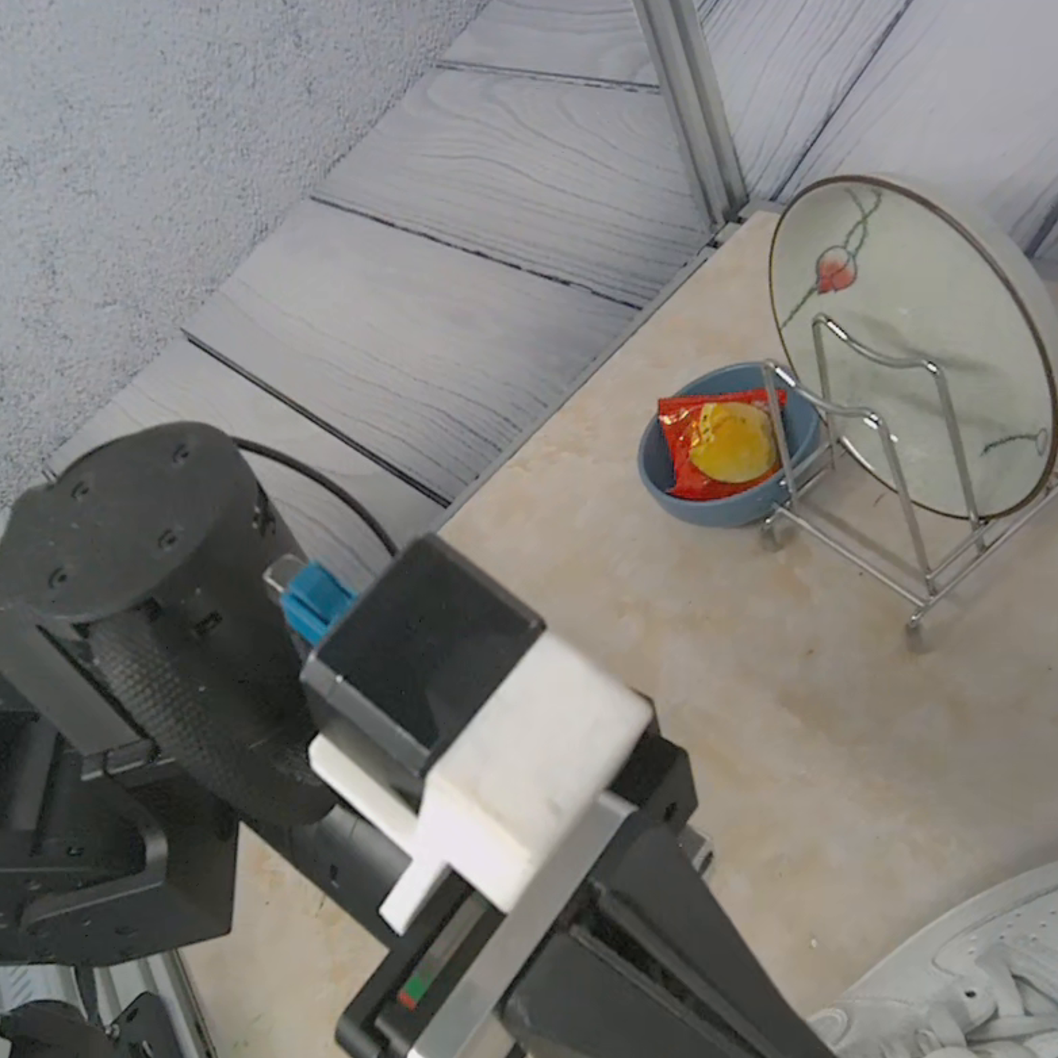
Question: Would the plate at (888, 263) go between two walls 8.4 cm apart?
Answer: no

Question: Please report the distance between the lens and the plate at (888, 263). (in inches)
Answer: 16.5 in

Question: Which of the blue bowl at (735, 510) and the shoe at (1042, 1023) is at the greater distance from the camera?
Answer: the blue bowl

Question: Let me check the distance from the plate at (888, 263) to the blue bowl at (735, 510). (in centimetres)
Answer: 16.7 cm

